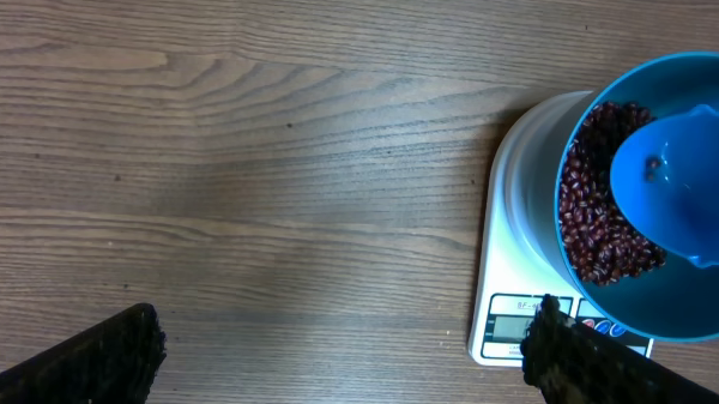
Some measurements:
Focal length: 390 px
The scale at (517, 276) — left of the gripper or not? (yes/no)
No.

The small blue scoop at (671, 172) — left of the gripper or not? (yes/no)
No.

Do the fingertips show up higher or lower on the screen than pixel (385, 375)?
Higher.

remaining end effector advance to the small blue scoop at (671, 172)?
13.1 cm.

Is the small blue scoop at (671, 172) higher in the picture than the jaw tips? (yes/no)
Yes.

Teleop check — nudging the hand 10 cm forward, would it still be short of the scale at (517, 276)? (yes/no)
Yes.

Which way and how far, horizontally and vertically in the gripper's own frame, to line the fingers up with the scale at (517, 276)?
Right: 12.8 cm, then down: 12.0 cm.

